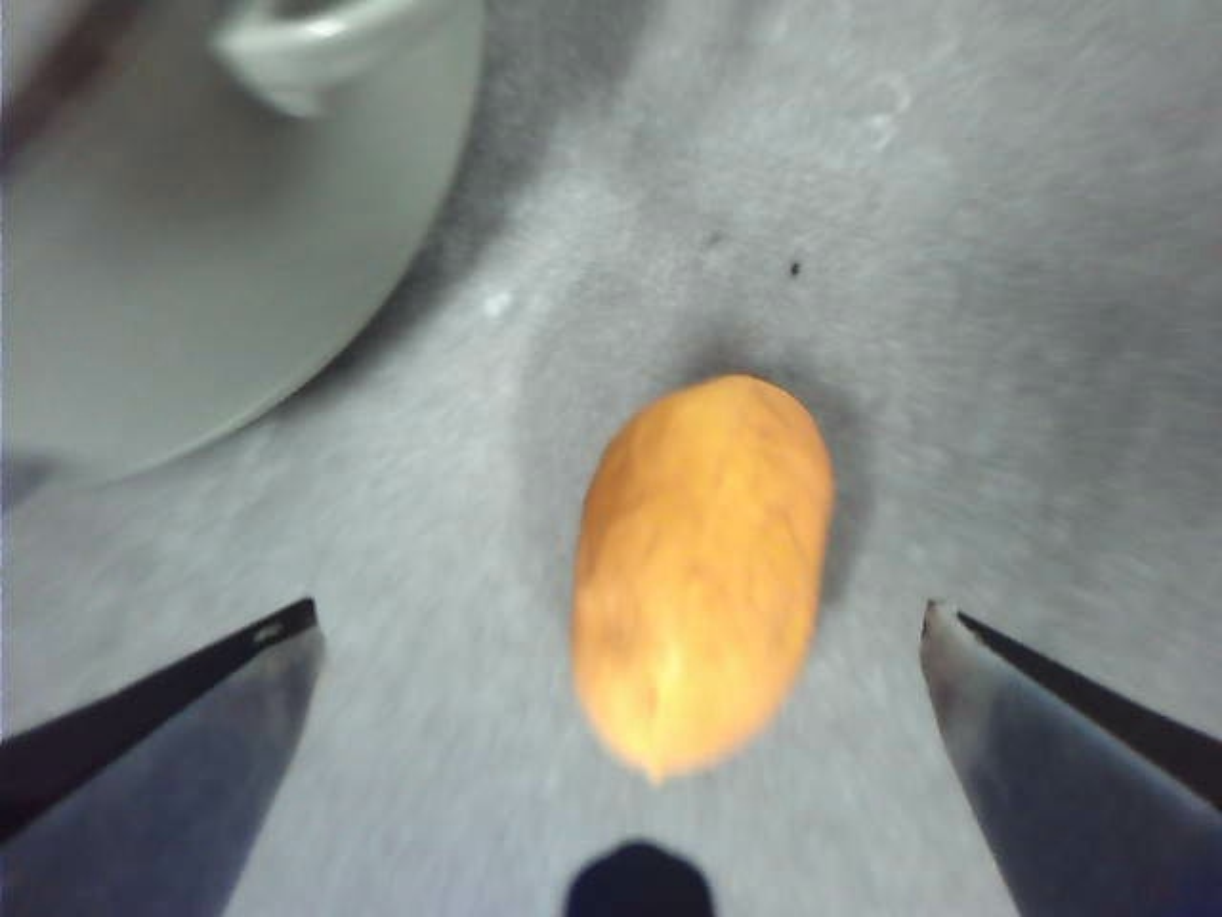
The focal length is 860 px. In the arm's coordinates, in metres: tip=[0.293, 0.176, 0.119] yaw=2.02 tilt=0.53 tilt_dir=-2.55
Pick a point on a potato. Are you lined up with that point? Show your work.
Potato: pixel (705, 570)
Going straight down, the gripper lands at: (641, 614)
Error right in the picture ≈ 0.013 m
Error up in the picture ≈ 0.009 m
Picture right, in the arm's axes = (cos(yaw), sin(yaw)) = (cos(2.02), sin(2.02)) = (-0.434, 0.901)
Picture up, in the arm's axes = (-sin(yaw), cos(yaw)) = (-0.901, -0.434)
Move = error right × picture right + error up × picture up = 0.013 × (-0.434, 0.901) + 0.009 × (-0.901, -0.434) = (-0.014, 0.008) m
Goal = tip + move = (0.293, 0.176) + (-0.014, 0.008) = (0.279, 0.184) m
Distance to move = √((-0.014)² + 0.008²) = 0.016 m
Lined up (within 0.02 m)? 0.016 < 0.02, so yes
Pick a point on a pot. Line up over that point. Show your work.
Pot: pixel (231, 230)
Going straight down, the gripper lands at: (641, 614)
Error right in the picture ≈ -0.076 m
Error up in the picture ≈ 0.071 m
Picture right, in the arm's axes = (cos(yaw), sin(yaw)) = (cos(2.02), sin(2.02)) = (-0.434, 0.901)
Picture up, in the arm's axes = (-sin(yaw), cos(yaw)) = (-0.901, -0.434)
Move = error right × picture right + error up × picture up = -0.076 × (-0.434, 0.901) + 0.071 × (-0.901, -0.434) = (-0.031, -0.099) m
Goal = tip + move = (0.293, 0.176) + (-0.031, -0.099) = (0.262, 0.077) m
Distance to move = √((-0.031)² + (-0.099)²) = 0.104 m
Lined up before the move (within 0.02 m)? 0.104 ≥ 0.02, so no
